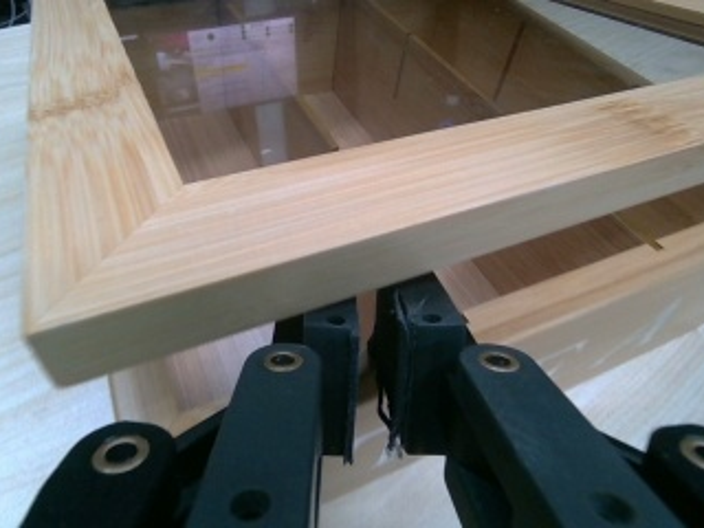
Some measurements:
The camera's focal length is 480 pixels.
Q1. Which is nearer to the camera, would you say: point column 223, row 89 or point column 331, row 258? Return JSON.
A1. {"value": "point column 331, row 258"}

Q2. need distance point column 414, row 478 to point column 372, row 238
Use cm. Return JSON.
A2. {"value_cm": 11.9}

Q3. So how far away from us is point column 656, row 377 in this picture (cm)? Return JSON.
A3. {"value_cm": 20.4}

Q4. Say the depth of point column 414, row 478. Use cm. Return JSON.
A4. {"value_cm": 16.5}

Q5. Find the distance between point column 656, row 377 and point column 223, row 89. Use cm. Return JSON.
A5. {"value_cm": 26.4}

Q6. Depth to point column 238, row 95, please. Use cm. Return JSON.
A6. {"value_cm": 28.6}

